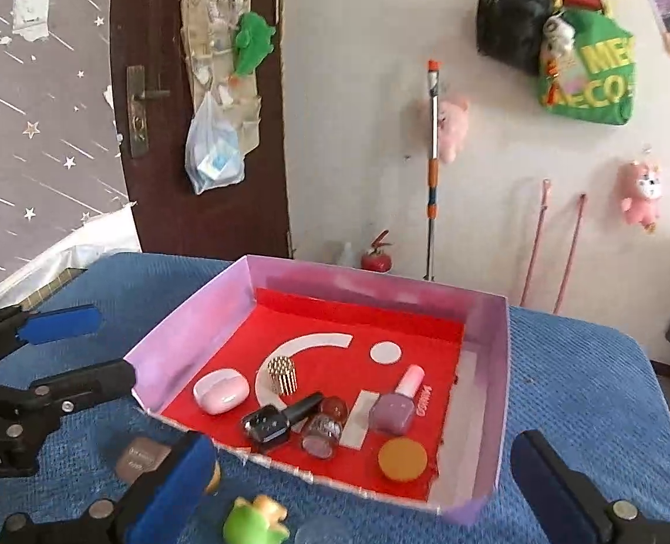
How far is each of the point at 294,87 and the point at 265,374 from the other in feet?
4.34

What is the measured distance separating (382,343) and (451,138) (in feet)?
3.14

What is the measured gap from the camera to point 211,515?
21.9 cm

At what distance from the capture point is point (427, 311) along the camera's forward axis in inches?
15.02

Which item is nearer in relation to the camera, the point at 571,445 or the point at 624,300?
the point at 571,445

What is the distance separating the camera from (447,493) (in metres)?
0.23

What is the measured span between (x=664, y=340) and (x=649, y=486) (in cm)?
143.7

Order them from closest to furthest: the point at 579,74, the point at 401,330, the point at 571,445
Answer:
the point at 571,445 → the point at 401,330 → the point at 579,74

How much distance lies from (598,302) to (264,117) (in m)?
1.52

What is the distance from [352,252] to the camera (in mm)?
1578

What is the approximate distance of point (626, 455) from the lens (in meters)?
0.22

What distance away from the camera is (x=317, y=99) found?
1340 millimetres

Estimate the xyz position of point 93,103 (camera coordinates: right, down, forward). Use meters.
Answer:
(-0.546, -0.406, 0.618)

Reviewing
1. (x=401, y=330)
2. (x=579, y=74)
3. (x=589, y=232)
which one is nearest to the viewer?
(x=401, y=330)

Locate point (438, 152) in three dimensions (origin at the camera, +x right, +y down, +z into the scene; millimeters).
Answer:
(340, -417, 1149)

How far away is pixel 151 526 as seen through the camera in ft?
0.20

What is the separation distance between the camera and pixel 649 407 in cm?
26.6

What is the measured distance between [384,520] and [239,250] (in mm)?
1257

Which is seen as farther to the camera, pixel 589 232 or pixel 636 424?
pixel 589 232

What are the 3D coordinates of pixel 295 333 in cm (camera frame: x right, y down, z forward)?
(-4.6, 7.0, 41.1)

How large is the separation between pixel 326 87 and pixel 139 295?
3.686 ft

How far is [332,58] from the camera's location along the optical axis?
4.038 ft

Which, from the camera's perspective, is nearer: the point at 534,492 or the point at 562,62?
the point at 534,492
